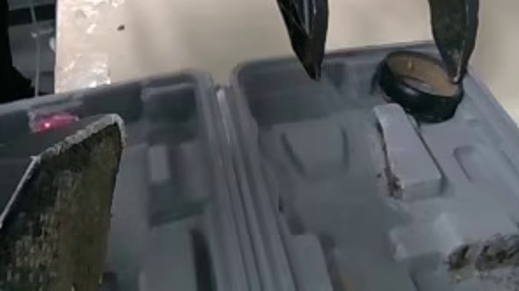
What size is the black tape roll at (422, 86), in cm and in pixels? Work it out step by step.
True size ≈ 4.3 cm
Edge pixels: (384, 58), (455, 110)
Size in pixels = √((455 − 384)² + (110 − 58)²) = 88 px
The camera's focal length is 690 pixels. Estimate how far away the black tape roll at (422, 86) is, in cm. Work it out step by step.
Distance from the camera = focal length × true size / size in pixels = 690 × 4.3 / 88 = 33.7 cm
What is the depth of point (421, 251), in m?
0.26
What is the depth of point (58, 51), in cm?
41.5
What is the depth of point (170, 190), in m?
0.29
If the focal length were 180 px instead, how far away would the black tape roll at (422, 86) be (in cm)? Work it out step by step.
Distance from the camera = focal length × true size / size in pixels = 180 × 4.3 / 88 = 8.8 cm
